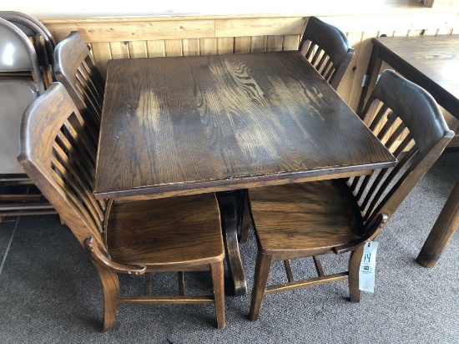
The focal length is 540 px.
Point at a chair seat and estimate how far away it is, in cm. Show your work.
Location: (166, 232)
Opposite edges: (107, 234), (220, 230)
Size in pixels = √((220 - 107)² + (234 - 230)²) = 113 px
True size ≈ 35.0 cm
Depth = focal length · true size / size in pixels = 540 · 35.0 / 113 = 167.3 cm
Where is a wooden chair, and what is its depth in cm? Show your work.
Location: (349, 198)
Opposite edges: (251, 318), (434, 100)
Size in pixels = √((434 - 251)² + (318 - 100)²) = 285 px
True size ≈ 88.3 cm
Depth = focal length · true size / size in pixels = 540 · 88.3 / 285 = 167.3 cm
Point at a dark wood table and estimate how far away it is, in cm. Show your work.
Location: (224, 129)
Opposite edges: (102, 129), (372, 134)
Size in pixels = √((372 - 102)² + (134 - 129)²) = 270 px
True size ≈ 80.7 cm
Depth = focal length · true size / size in pixels = 540 · 80.7 / 270 = 161.4 cm
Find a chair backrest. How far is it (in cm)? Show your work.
Location: (63, 161)
Opposite edges: (41, 96), (99, 246)
Size in pixels = √((99 - 41)² + (246 - 96)²) = 161 px
True size ≈ 43.6 cm
Depth = focal length · true size / size in pixels = 540 · 43.6 / 161 = 146.2 cm
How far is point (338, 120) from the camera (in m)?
1.643
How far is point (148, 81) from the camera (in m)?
1.850
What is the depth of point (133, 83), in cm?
182.8
